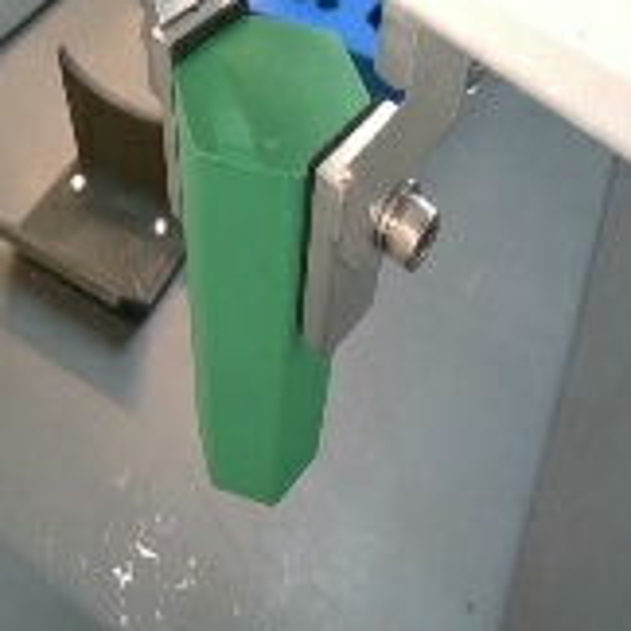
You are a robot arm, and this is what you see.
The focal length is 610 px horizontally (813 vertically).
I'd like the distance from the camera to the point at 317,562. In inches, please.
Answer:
It's about 12.7 inches away.
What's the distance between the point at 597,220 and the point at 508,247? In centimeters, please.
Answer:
The distance is about 7.5 centimeters.
